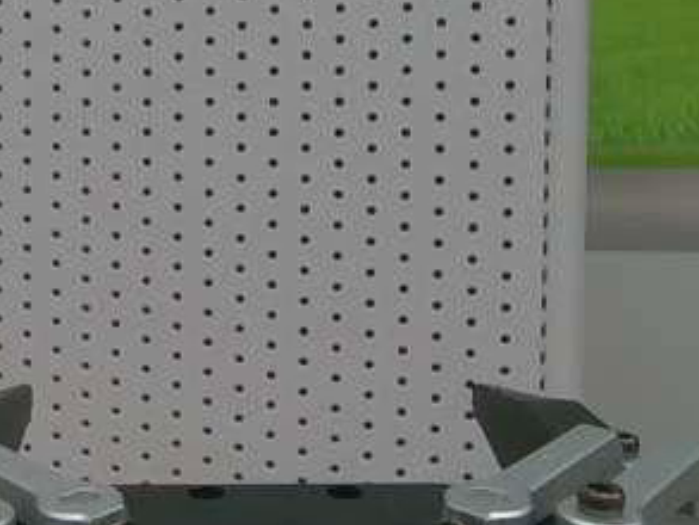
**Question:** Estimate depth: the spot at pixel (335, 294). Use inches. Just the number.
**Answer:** 19.6

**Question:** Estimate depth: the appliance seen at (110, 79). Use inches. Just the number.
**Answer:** 19.2

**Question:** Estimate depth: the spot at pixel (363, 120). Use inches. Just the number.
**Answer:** 19.2

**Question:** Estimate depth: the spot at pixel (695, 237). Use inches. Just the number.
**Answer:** 40.1

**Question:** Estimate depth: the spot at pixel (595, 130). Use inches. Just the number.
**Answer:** 39.3

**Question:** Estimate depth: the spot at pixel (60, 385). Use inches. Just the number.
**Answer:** 19.9

